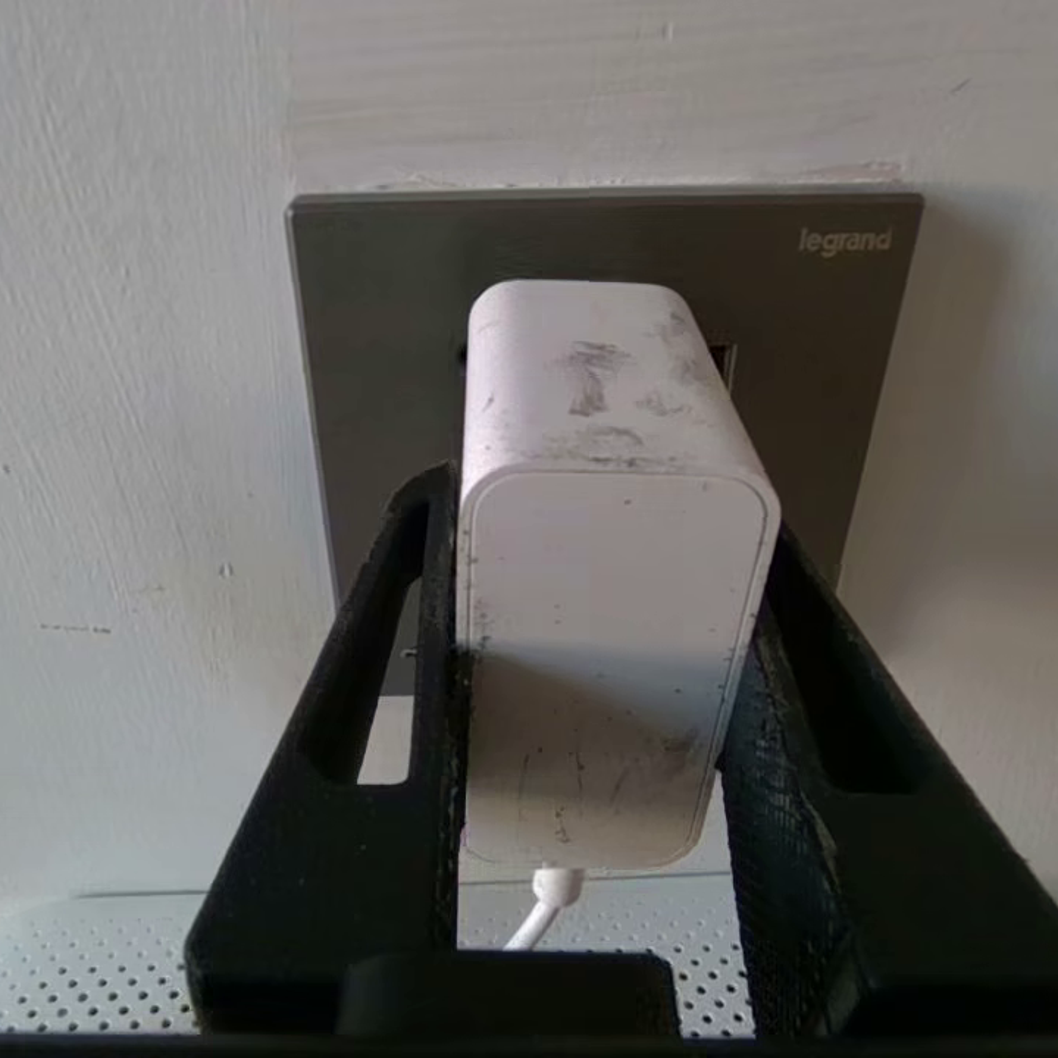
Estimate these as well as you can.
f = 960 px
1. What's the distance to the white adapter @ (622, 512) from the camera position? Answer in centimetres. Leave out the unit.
8.9
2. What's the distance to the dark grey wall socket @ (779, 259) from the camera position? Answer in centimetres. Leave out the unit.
14.5
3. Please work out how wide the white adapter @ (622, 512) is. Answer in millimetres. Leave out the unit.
30
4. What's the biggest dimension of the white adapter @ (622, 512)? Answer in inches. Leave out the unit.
2.9
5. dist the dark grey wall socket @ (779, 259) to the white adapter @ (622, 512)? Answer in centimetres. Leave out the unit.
7.6
